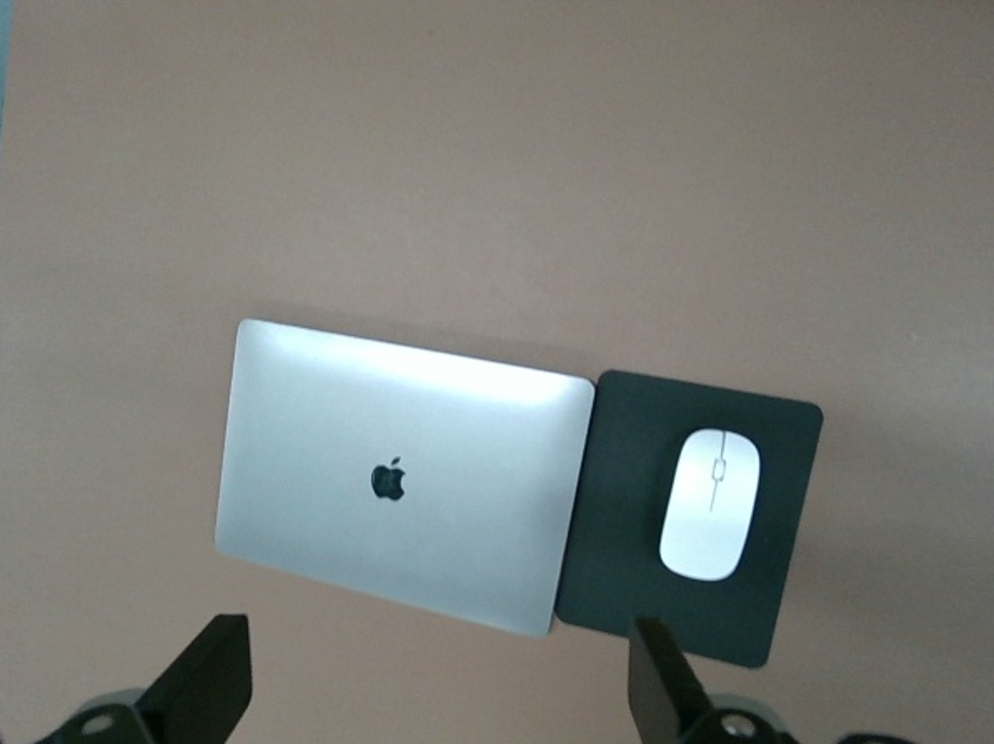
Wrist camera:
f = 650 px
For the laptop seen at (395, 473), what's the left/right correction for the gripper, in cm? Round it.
Probably 6 cm to the left.
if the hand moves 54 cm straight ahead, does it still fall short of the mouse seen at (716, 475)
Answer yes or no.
no
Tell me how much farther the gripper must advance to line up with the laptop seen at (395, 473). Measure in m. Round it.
0.36 m more.
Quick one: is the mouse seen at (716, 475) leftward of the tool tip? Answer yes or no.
no
